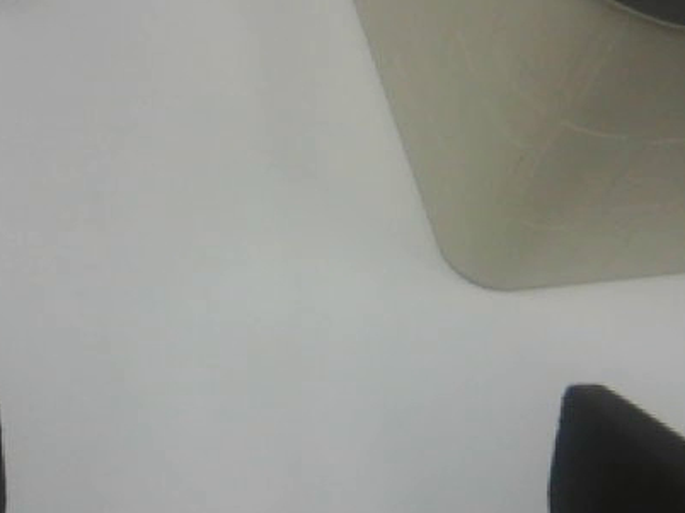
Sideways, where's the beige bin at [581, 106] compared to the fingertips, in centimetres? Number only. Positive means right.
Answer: +11.3
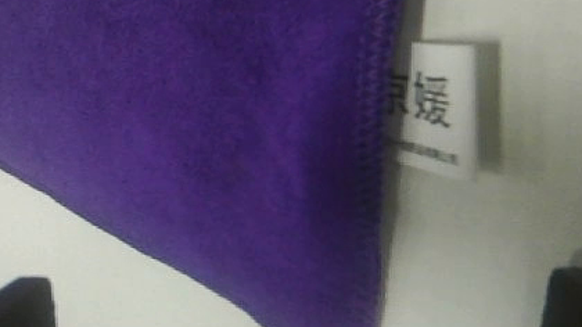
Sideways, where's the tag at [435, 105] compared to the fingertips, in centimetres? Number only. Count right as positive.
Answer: +2.5
